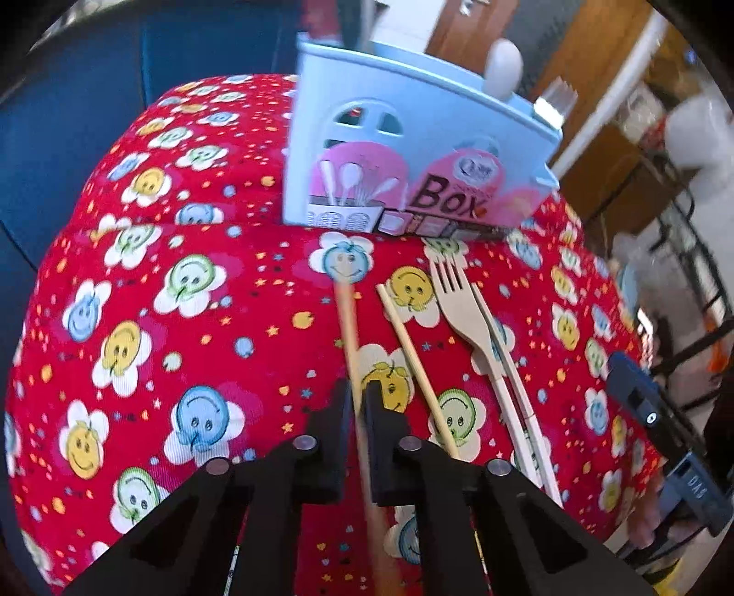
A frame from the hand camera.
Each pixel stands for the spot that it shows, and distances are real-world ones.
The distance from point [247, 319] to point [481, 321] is 12.7 cm.
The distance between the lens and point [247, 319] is 12.8 cm.
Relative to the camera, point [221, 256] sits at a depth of 14.1 cm.
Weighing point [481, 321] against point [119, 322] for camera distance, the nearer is point [119, 322].
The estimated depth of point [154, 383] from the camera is 10.3 cm.
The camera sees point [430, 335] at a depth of 14.7 cm.
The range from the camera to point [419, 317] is 14.9 cm.
